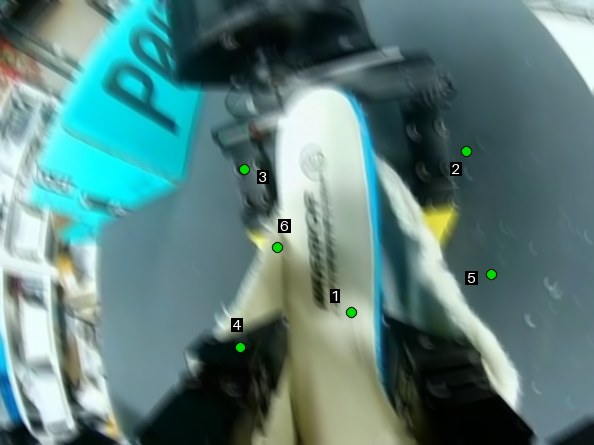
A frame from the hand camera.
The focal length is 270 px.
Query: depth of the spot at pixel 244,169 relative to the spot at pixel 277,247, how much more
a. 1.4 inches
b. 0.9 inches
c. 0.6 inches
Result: a
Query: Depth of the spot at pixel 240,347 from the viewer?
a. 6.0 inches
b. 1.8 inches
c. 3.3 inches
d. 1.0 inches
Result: c
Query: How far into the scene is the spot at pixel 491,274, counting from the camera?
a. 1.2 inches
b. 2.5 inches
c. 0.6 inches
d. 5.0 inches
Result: d
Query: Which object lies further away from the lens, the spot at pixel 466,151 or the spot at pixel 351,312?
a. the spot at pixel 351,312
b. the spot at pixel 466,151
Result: b
